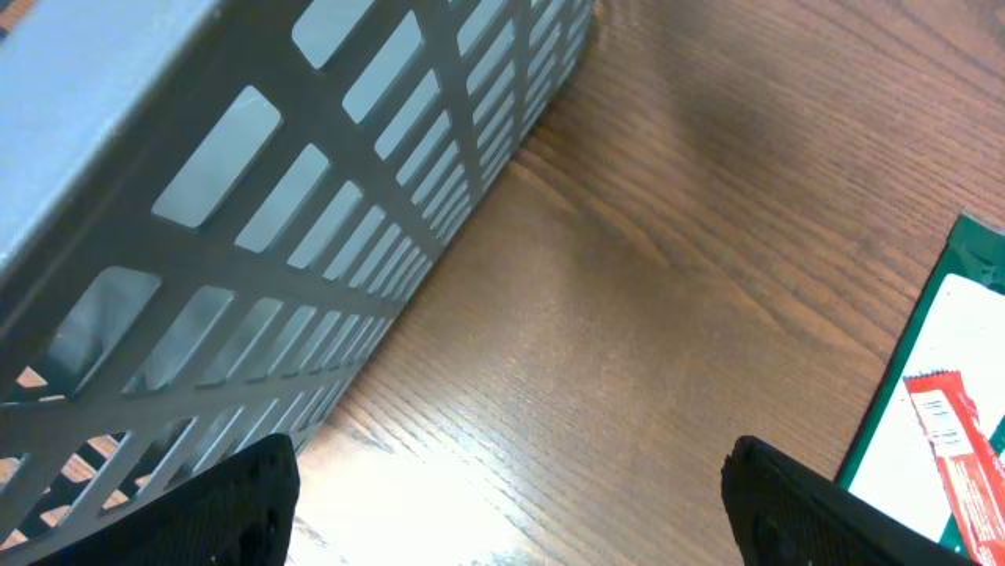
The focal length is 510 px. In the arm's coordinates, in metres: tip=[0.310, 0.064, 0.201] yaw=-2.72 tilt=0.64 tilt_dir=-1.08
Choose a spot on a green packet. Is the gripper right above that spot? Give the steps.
Green packet: pixel (953, 332)
Going straight down, the gripper lands at: (522, 407)
Offset right in the picture ~ 0.246 m
Offset up in the picture ~ 0.043 m
Picture right, in the arm's axes = (cos(yaw), sin(yaw)) = (cos(-2.72), sin(-2.72)) = (-0.912, -0.409)
Picture up, in the arm's axes = (-sin(yaw), cos(yaw)) = (0.409, -0.912)
Move = offset right * picture right + offset up * picture up = 0.246 * (-0.912, -0.409) + 0.043 * (0.409, -0.912) = (-0.207, -0.140) m
Goal = tip + move = (0.310, 0.064) + (-0.207, -0.140) = (0.103, -0.076) m
Distance to move = sqrt((-0.207)**2 + (-0.140)**2) = 0.250 m
Lined up (within 0.02 m)? 0.250 >= 0.02, so no
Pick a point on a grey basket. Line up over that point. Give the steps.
Grey basket: pixel (162, 117)
Going straight down, the gripper lands at: (522, 407)
Offset right in the picture ~ -0.054 m
Offset up in the picture ~ 0.057 m
Picture right, in the arm's axes = (cos(yaw), sin(yaw)) = (cos(-2.72), sin(-2.72)) = (-0.912, -0.409)
Picture up, in the arm's axes = (-sin(yaw), cos(yaw)) = (0.409, -0.912)
Move = offset right * picture right + offset up * picture up = -0.054 * (-0.912, -0.409) + 0.057 * (0.409, -0.912) = (0.073, -0.030) m
Goal = tip + move = (0.310, 0.064) + (0.073, -0.030) = (0.383, 0.034) m
Distance to move = sqrt(0.073**2 + (-0.030)**2) = 0.079 m
Lined up before the move (within 0.02 m)? 0.079 >= 0.02, so no
